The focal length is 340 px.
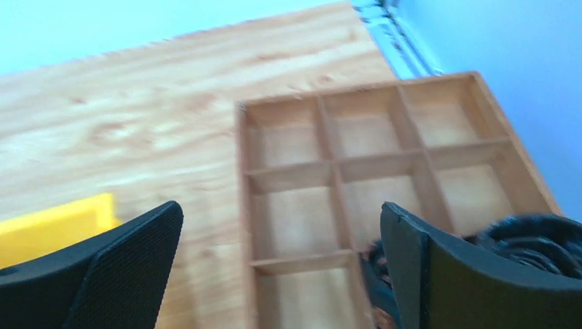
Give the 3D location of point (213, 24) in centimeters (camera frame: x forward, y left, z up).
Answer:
(50.7, 11.5, 20.7)

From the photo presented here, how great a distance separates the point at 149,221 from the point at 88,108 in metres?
0.388

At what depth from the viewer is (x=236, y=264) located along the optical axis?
1.034 ft

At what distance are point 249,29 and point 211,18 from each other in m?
0.058

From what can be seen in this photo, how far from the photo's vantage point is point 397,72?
0.454 m

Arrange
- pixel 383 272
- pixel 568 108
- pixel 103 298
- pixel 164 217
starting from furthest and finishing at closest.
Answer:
pixel 568 108
pixel 383 272
pixel 164 217
pixel 103 298

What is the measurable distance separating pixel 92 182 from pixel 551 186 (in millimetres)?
482

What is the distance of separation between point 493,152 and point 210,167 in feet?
0.940

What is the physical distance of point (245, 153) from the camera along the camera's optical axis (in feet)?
1.123

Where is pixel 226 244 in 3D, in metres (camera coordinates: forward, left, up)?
(0.325, 0.061, -0.076)

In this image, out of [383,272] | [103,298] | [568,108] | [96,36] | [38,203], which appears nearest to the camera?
[103,298]

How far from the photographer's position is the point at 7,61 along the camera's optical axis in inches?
18.49

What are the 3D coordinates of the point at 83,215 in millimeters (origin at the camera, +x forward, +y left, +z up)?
(270, 164, -40)

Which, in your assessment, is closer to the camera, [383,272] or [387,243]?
[387,243]

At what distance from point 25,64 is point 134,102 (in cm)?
18.8

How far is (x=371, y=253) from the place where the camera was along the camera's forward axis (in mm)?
246

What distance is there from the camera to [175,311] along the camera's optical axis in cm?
29.6

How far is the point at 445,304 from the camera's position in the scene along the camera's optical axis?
0.282 feet

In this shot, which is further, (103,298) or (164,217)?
(164,217)

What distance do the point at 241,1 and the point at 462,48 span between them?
1.006 feet

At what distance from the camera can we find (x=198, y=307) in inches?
11.67

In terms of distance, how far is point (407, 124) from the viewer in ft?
1.123
